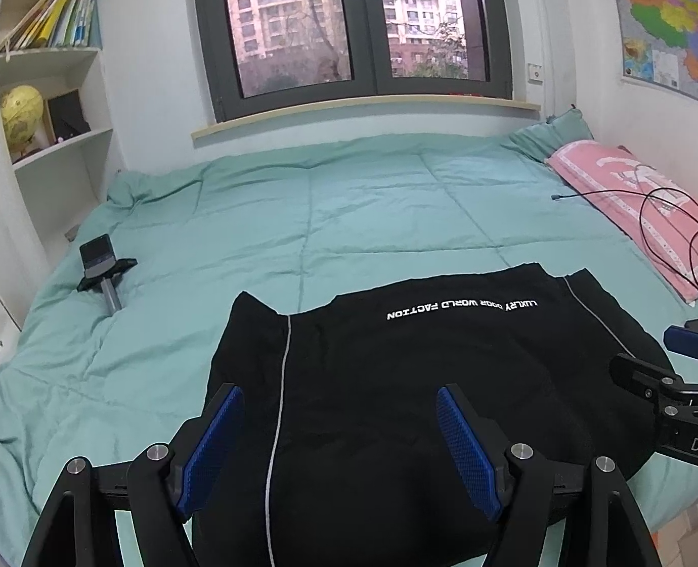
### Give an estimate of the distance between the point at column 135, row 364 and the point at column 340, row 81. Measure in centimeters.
117.5

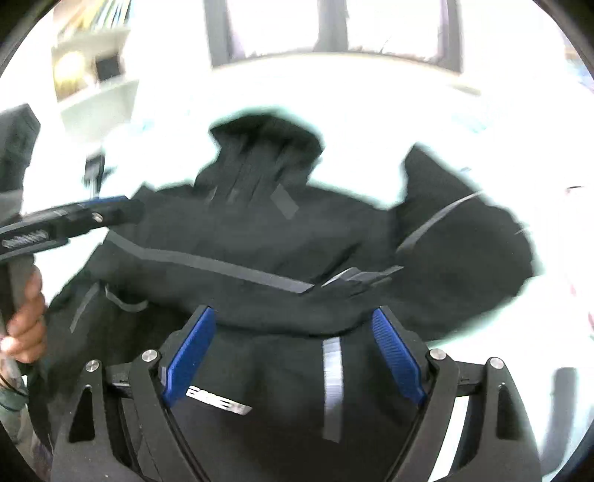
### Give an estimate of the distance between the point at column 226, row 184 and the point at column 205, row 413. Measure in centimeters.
40.3

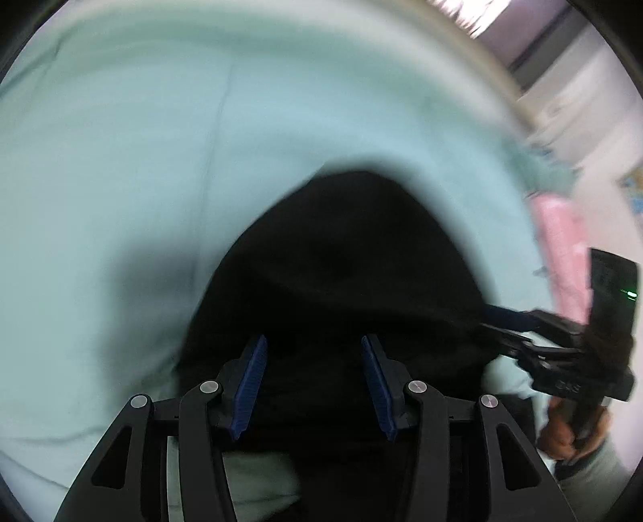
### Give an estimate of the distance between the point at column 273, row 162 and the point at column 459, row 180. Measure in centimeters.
33.1

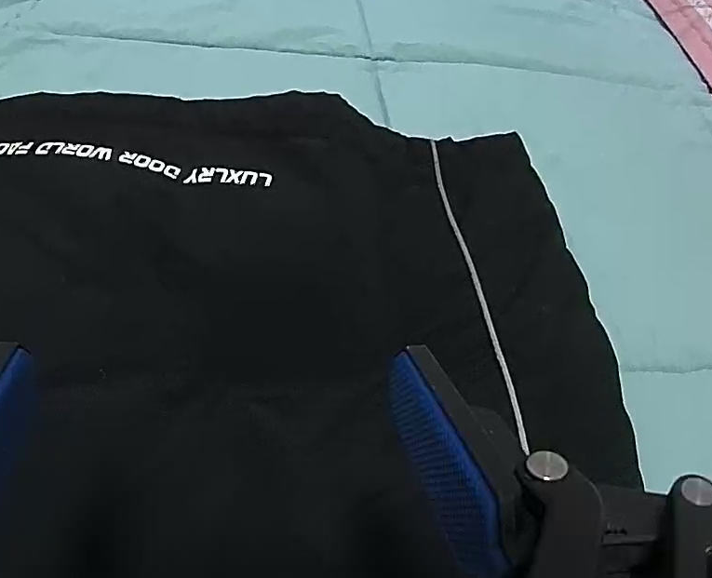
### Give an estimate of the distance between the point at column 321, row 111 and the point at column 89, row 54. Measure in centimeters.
31.6

